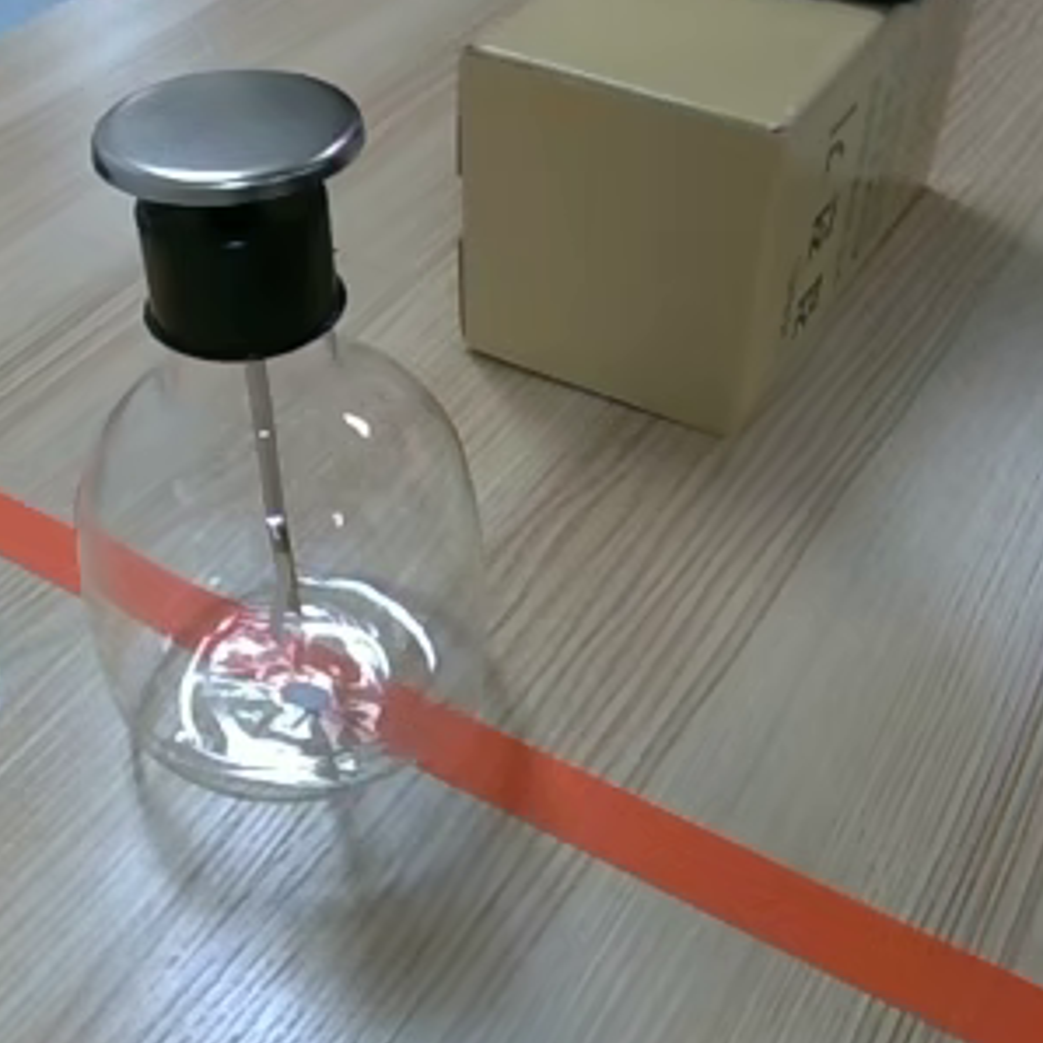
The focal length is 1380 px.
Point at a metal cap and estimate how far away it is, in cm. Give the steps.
Position in the image: (250, 134)
Endpoints: (96, 138), (362, 138)
Apparent span = 362 - 96 = 266 px
True span ≈ 4.8 cm
Depth = focal length · true span / apparent span = 1380 · 4.8 / 266 = 24.9 cm
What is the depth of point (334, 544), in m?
0.290
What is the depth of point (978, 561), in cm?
37.4
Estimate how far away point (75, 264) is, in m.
0.500
